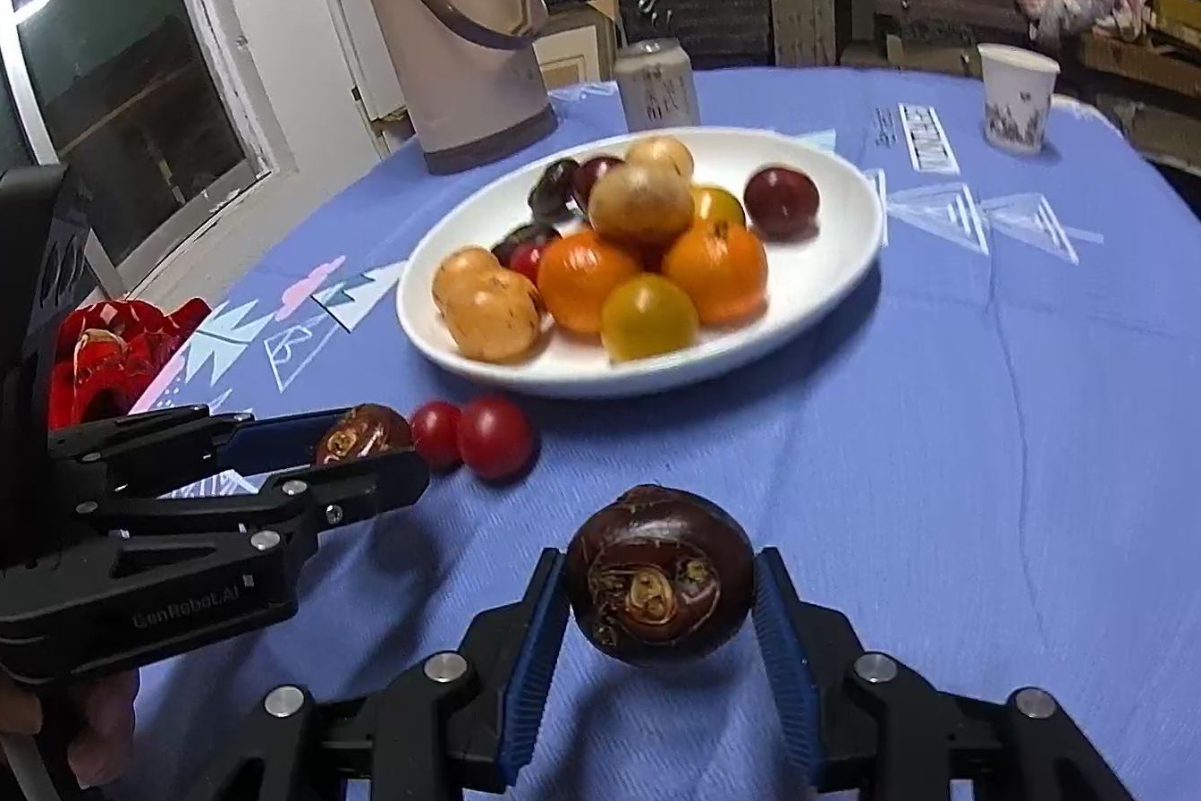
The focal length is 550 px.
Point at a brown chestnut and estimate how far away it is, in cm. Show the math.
Position in the image: (658, 567)
Edge pixels: (565, 574), (752, 574)
Apparent size = 752 - 565 = 187 px
Real size ≈ 3.9 cm
Depth = focal length * real size / apparent size = 550 * 3.9 / 187 = 11.5 cm
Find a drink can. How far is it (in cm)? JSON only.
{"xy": [654, 75], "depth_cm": 38.0}
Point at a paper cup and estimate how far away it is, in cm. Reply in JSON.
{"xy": [1016, 75], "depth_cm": 29.5}
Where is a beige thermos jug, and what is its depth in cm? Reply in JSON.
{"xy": [460, 6], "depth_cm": 38.3}
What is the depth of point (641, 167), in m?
0.209
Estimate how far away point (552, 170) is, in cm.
32.1
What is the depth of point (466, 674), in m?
0.075
